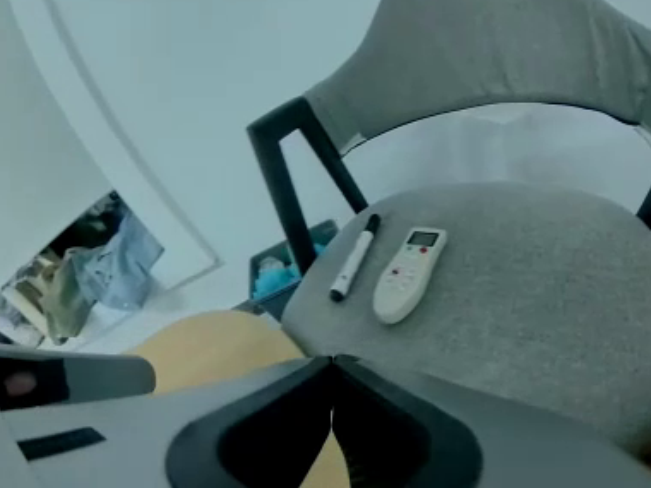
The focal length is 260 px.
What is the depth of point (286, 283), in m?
0.585
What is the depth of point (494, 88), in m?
0.356
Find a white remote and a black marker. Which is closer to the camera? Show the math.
White remote: pixel (408, 269), depth ≈ 25.0 cm
Black marker: pixel (352, 259), depth ≈ 30.4 cm
Compare the depths: 25.0 < 30.4
Answer: white remote
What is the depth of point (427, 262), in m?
0.251
